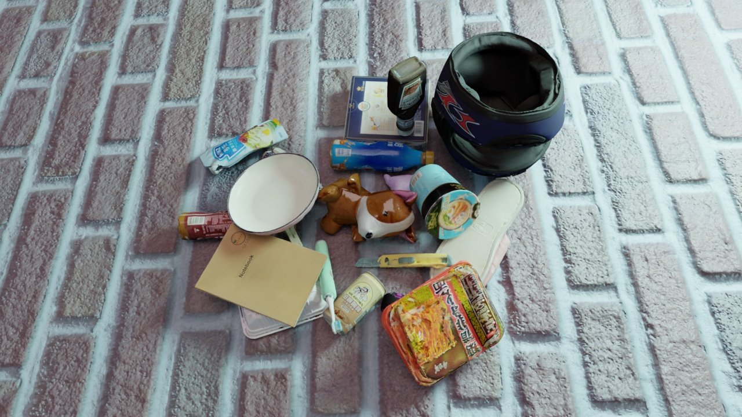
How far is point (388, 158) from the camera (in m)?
1.10
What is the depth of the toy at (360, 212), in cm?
103.2
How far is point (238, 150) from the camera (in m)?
1.15
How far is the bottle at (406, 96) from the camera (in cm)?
105.6
